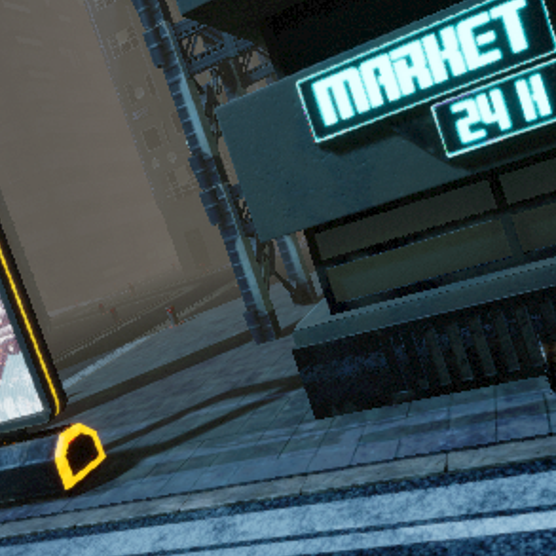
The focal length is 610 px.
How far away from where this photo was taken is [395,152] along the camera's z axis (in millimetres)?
5798

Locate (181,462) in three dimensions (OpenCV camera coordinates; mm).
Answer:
(-1076, 2023, 6814)

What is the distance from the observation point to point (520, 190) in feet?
19.2

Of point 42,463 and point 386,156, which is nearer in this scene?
point 386,156

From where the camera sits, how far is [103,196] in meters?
56.0

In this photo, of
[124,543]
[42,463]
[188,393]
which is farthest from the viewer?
[188,393]

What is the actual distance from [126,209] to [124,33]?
81.4 ft

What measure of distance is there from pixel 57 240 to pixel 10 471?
1812 inches

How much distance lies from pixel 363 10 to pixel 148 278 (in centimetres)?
4538

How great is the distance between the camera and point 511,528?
12.8 feet

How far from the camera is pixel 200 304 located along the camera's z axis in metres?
20.8

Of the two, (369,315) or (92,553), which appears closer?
(92,553)

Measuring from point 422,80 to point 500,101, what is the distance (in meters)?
0.70

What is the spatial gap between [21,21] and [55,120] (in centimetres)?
902

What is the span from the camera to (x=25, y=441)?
7.41 meters

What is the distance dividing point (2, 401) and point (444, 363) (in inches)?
334

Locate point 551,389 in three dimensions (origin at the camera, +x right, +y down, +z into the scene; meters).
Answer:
(2.41, 0.98, 5.45)

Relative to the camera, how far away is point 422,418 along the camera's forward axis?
579 cm

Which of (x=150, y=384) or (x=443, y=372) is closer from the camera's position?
(x=443, y=372)

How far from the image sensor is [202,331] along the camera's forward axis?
48.9ft

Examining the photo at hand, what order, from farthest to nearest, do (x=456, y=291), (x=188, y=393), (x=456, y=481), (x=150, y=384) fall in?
(x=150, y=384) → (x=188, y=393) → (x=456, y=291) → (x=456, y=481)

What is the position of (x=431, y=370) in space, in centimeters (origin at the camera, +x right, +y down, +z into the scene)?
(153, 91, 613)

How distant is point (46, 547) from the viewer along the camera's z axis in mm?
6002
